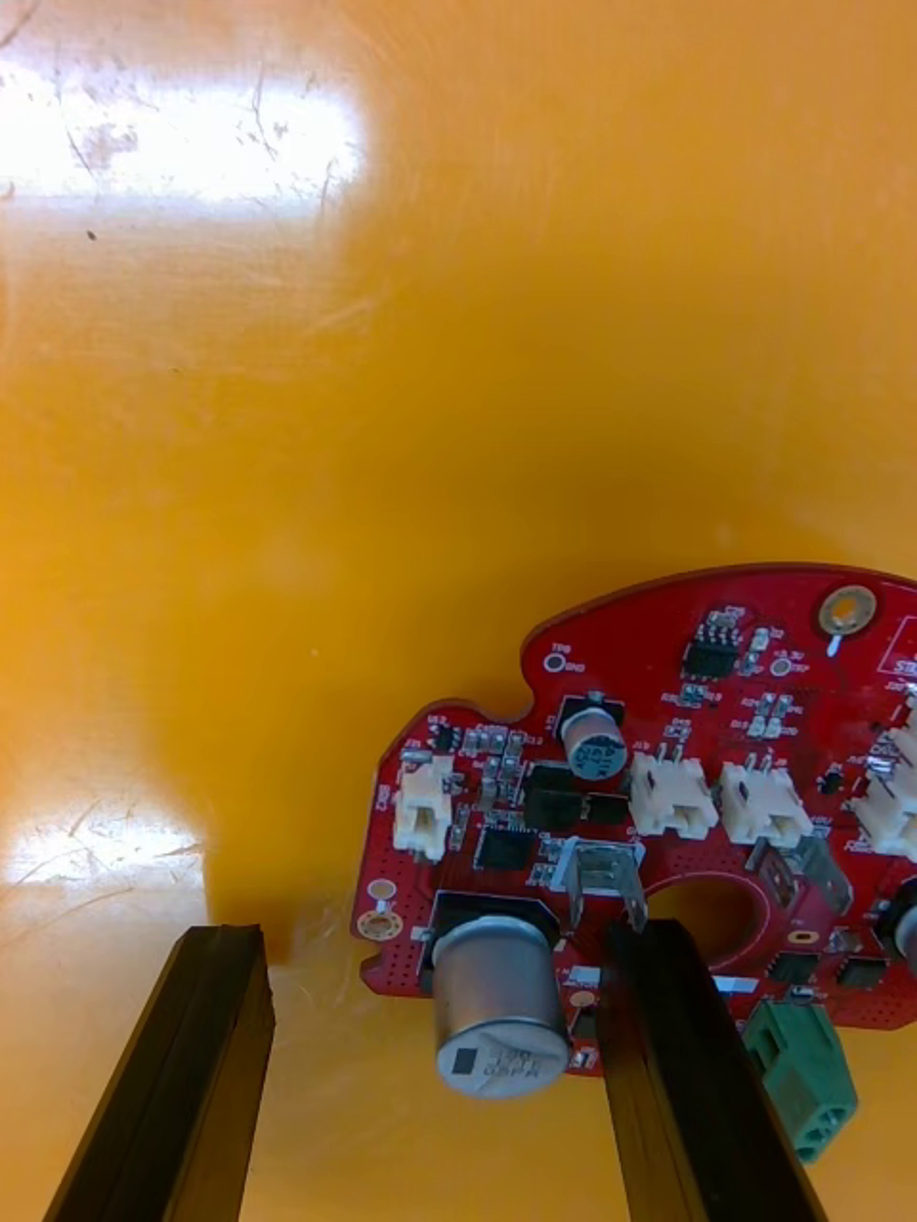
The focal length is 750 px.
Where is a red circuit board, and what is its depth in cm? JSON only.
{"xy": [839, 707], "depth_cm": 8.5}
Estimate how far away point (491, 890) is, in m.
0.097
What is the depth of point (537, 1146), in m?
0.126
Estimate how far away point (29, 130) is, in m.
0.073
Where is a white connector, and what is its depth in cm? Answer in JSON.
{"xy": [658, 795], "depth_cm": 8.3}
